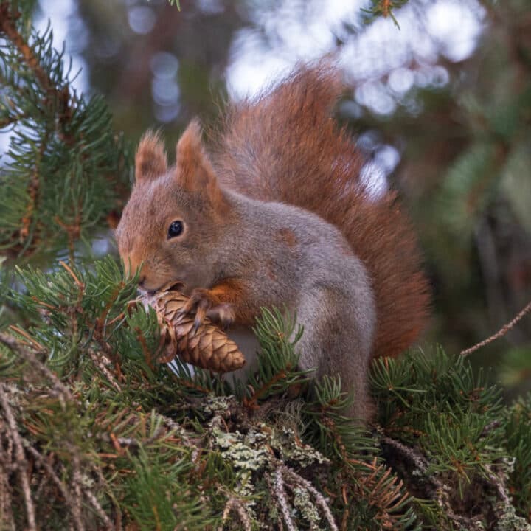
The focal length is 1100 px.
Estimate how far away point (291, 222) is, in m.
0.597
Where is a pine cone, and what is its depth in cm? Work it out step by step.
Location: (191, 340)
Edge pixels: (146, 299), (235, 369)
Span in the image = √((235 − 146)² + (369 − 299)²) = 113 px
Physical span ≈ 5.1 cm
Depth = focal length × physical span / span in the image = 1100 × 5.1 / 113 = 49.6 cm
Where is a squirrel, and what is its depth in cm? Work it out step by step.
Location: (281, 230)
Edge pixels: (148, 133), (414, 339)
Span in the image = √((414 − 148)² + (339 − 133)²) = 336 px
Physical span ≈ 18.2 cm
Depth = focal length × physical span / span in the image = 1100 × 18.2 / 336 = 59.6 cm
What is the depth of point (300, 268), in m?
0.588
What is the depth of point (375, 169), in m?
0.633
